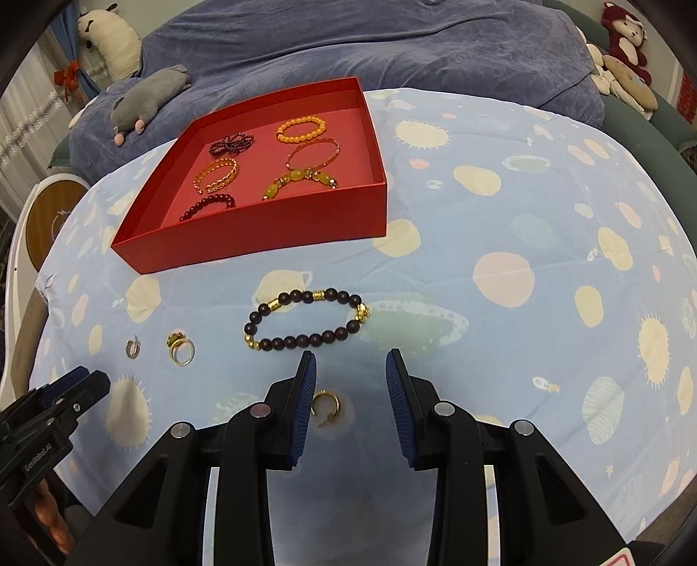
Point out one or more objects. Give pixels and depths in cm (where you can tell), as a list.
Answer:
- dark beaded bracelet (304, 320)
- red box (261, 242): 18.7 cm
- silver hoop earring (133, 348)
- gold ring (181, 348)
- gold hoop earring (325, 405)

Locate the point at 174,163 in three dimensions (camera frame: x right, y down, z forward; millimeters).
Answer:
(-218, -161, 254)

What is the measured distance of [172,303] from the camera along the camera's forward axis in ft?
0.62

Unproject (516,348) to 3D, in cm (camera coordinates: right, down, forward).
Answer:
(10.2, 3.4, 14.0)

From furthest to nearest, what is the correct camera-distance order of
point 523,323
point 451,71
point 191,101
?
point 191,101
point 451,71
point 523,323

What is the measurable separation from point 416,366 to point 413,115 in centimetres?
29.9

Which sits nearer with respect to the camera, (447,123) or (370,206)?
(370,206)

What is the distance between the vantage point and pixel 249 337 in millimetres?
164

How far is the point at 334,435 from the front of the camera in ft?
0.44

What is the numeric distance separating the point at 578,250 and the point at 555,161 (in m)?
0.14

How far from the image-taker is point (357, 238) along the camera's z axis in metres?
0.19

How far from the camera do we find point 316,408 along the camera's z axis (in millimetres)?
141

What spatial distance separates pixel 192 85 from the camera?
779 mm

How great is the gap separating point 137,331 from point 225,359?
0.351ft

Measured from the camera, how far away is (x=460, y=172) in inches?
8.58

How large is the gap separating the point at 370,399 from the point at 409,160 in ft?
0.69

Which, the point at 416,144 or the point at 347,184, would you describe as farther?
the point at 416,144

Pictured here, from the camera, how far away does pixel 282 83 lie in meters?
0.61
